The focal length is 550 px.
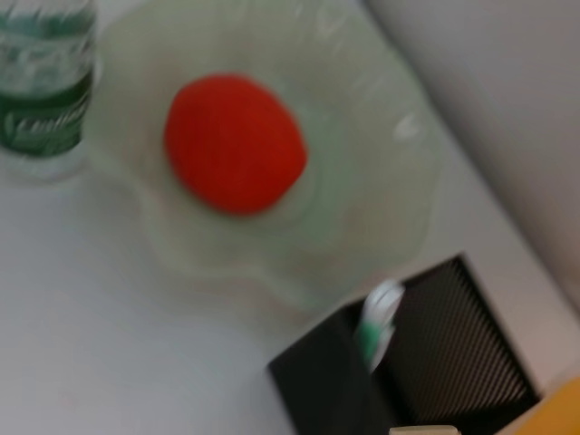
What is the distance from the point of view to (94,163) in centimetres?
33.6

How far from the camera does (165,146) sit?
1.098 ft

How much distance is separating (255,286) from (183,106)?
0.116m

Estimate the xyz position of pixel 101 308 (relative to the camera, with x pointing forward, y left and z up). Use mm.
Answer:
(303, 107, -49)

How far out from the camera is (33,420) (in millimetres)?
270

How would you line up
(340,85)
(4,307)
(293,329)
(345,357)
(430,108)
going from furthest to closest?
1. (430,108)
2. (340,85)
3. (293,329)
4. (4,307)
5. (345,357)

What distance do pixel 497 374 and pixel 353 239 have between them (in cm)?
14.5

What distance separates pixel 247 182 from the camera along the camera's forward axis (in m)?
0.315

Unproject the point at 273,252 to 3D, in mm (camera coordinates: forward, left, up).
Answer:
(351, 15, -22)

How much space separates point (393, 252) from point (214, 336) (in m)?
0.139

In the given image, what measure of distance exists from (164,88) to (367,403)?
22.9cm

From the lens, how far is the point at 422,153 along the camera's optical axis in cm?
42.8

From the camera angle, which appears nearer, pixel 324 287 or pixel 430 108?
pixel 324 287

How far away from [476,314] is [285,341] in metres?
0.119

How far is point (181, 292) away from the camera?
0.321 metres

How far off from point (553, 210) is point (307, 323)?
0.685 ft

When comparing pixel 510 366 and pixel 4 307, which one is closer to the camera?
pixel 510 366

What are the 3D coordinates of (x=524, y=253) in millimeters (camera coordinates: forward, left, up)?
(426, -176, -27)

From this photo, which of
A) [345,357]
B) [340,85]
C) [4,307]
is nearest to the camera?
[345,357]

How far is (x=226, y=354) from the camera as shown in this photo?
31.4 cm

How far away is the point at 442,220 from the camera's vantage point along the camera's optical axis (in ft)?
1.345

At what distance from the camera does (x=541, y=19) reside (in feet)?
1.199

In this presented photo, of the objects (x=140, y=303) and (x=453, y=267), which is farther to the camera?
(x=140, y=303)
